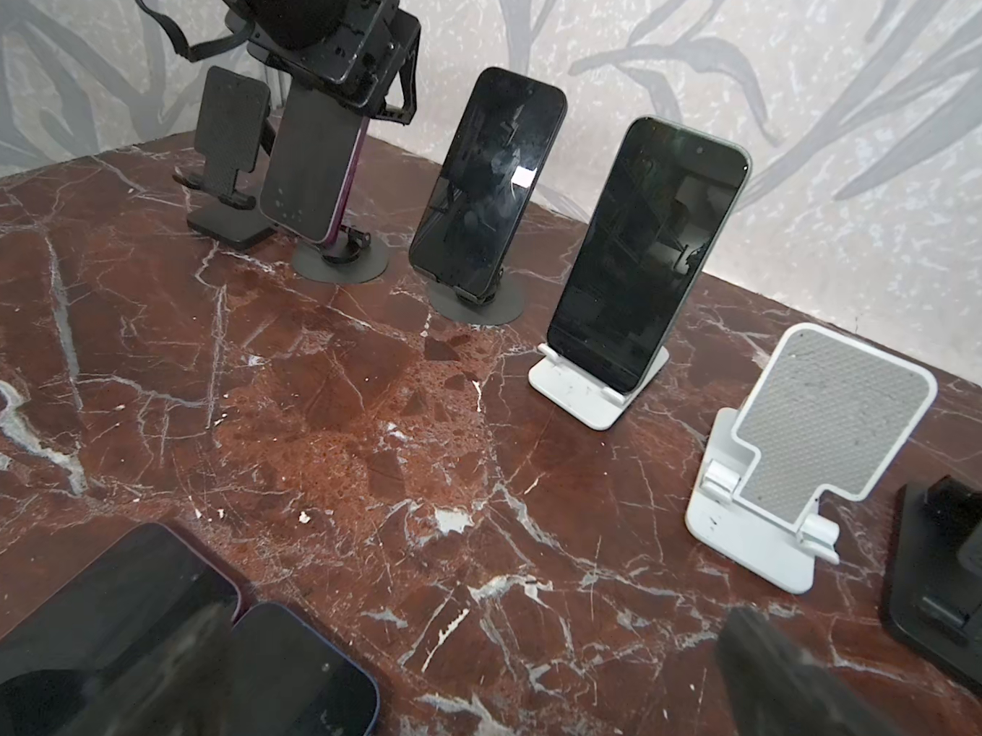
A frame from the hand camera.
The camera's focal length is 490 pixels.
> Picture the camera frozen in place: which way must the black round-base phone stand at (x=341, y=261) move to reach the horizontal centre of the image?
Right.
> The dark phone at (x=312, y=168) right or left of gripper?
Left.
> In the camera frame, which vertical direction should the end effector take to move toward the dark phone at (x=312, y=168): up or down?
Up.
